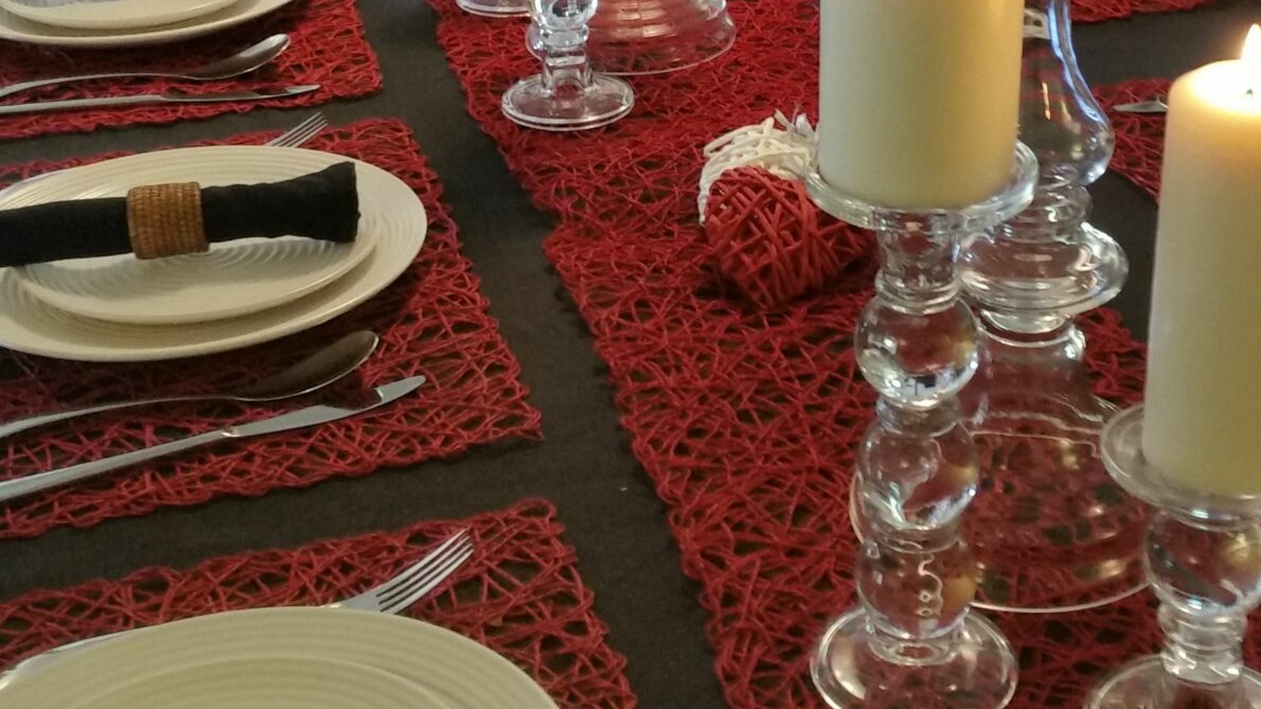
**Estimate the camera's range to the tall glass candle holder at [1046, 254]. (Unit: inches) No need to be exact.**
48 in

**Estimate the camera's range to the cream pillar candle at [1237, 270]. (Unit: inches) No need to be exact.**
39 in

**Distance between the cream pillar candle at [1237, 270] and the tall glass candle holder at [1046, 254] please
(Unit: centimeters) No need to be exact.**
23 cm

